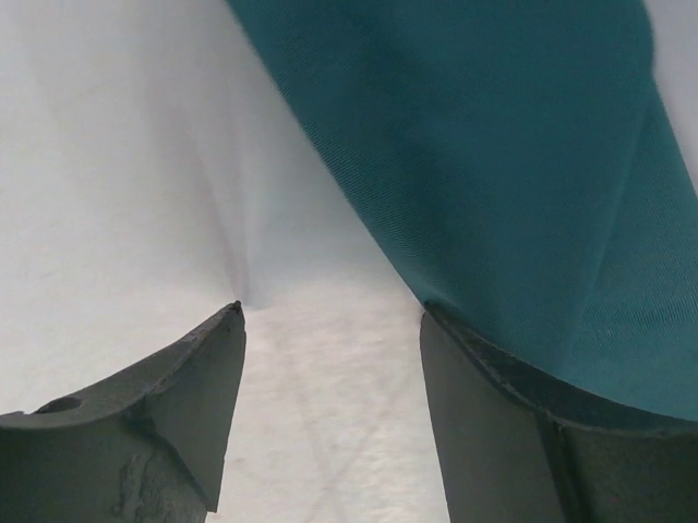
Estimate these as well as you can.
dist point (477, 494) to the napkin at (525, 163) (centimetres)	8.2
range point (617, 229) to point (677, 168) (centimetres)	2.1
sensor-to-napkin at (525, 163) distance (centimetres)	12.6
